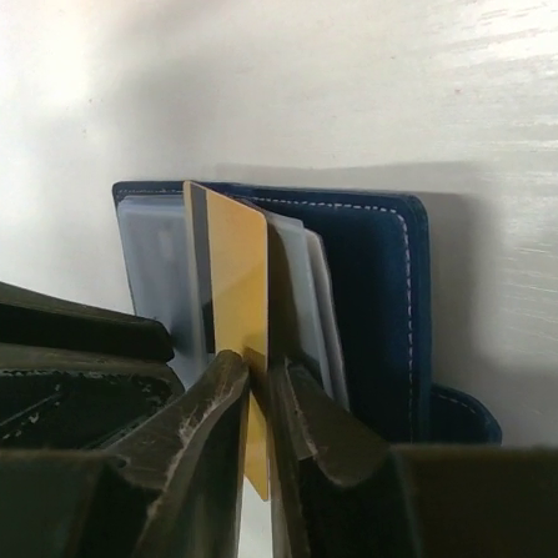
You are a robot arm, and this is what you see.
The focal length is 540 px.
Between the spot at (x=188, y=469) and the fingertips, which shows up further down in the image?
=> the spot at (x=188, y=469)
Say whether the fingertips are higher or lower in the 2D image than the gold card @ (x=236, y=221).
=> lower
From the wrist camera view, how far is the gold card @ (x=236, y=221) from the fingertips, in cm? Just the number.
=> 3.9
